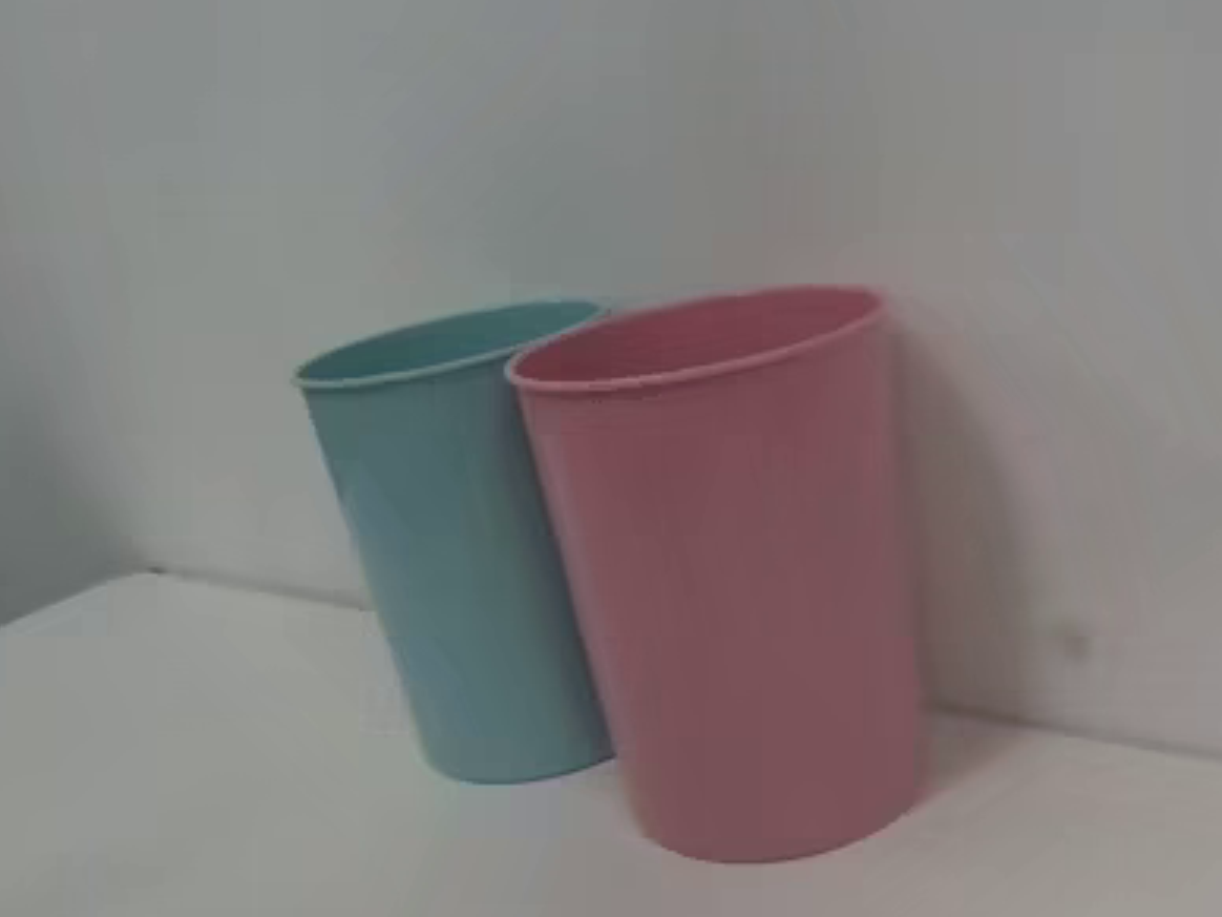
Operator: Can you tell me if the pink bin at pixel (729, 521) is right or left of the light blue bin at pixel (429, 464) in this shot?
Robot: Right
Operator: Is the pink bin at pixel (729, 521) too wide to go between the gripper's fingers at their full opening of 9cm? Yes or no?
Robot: Yes
